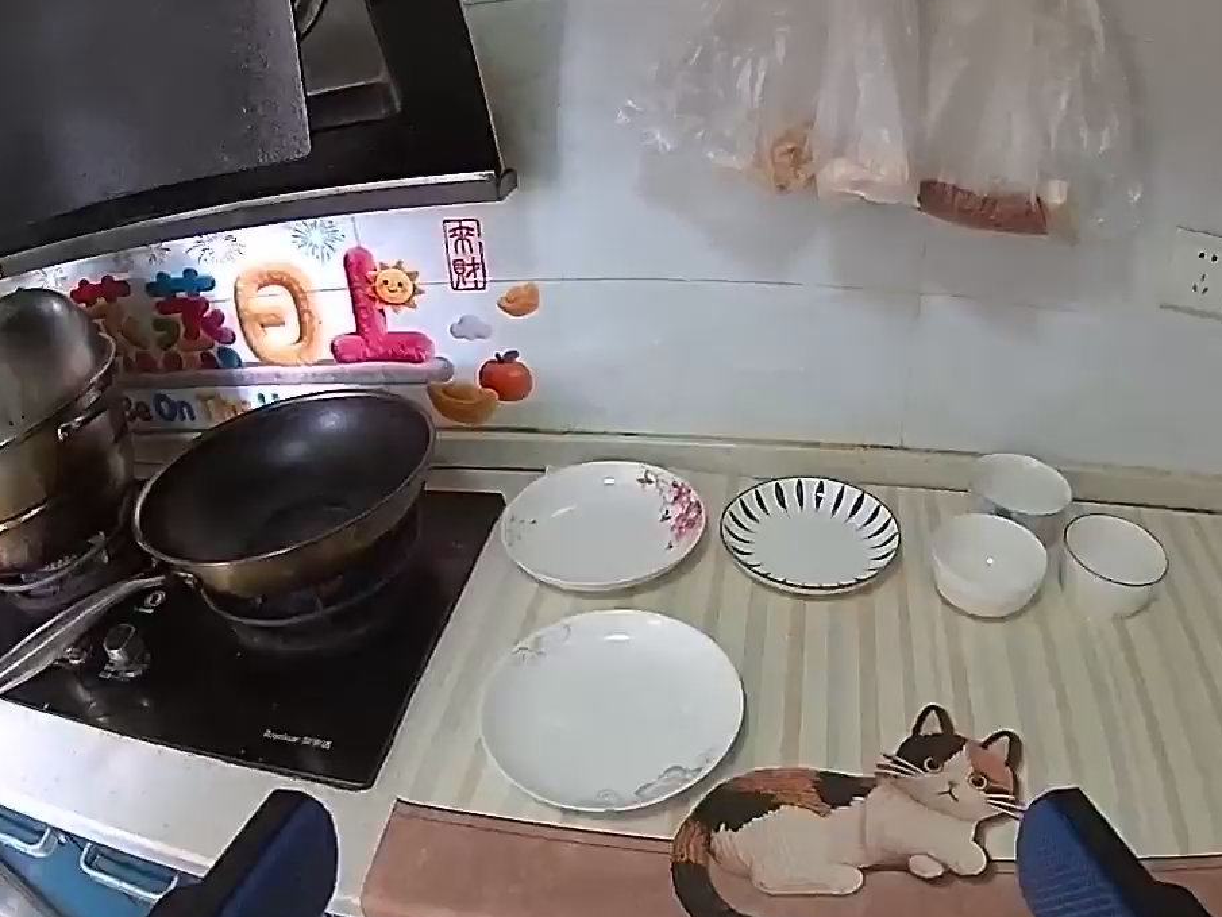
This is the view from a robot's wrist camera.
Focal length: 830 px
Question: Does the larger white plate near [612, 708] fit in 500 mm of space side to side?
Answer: Yes.

